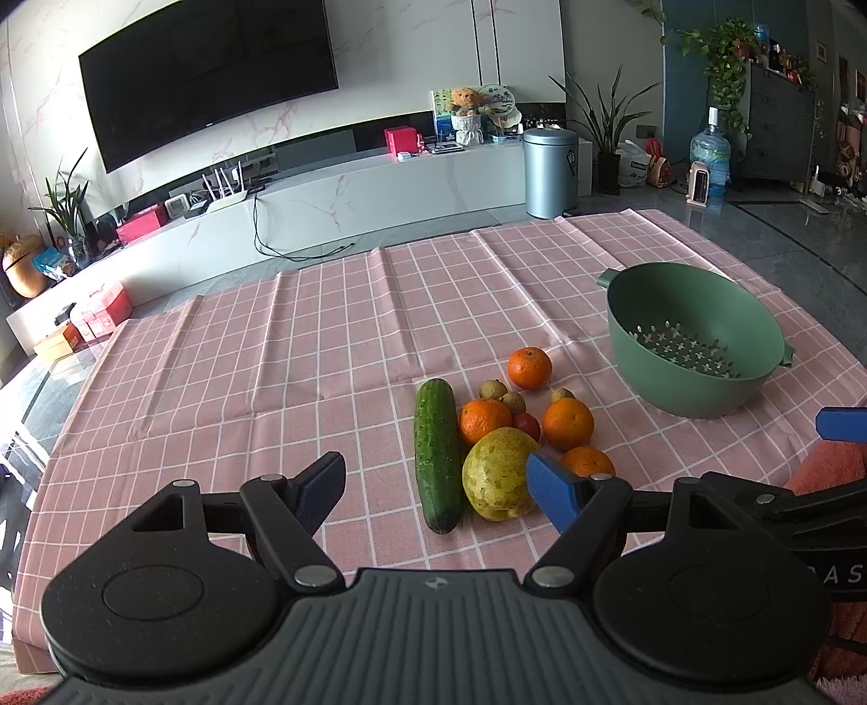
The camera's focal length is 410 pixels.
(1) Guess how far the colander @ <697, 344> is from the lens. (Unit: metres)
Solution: 0.41
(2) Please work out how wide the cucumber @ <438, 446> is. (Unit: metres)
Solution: 0.04
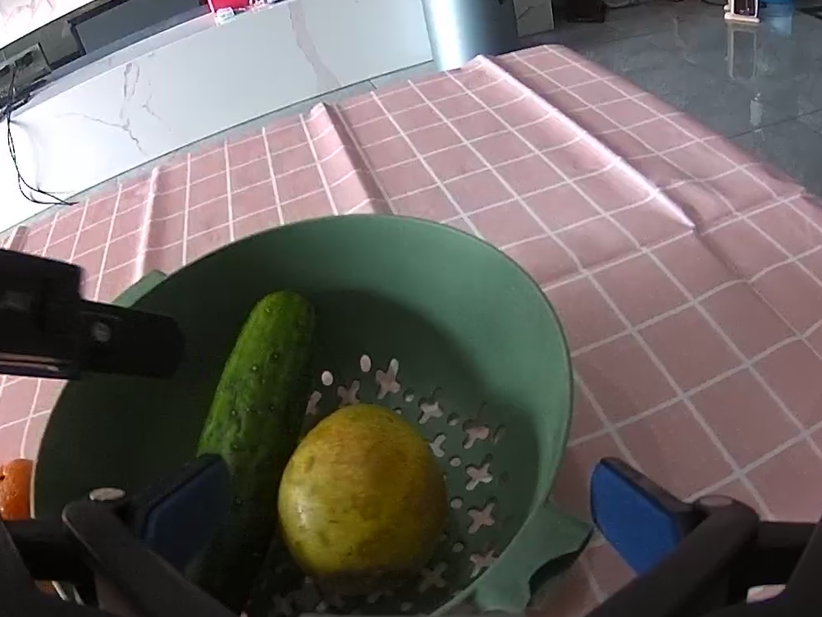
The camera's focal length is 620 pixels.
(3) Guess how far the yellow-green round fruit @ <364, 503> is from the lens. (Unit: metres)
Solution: 0.19
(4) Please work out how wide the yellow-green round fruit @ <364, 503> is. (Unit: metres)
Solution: 0.06
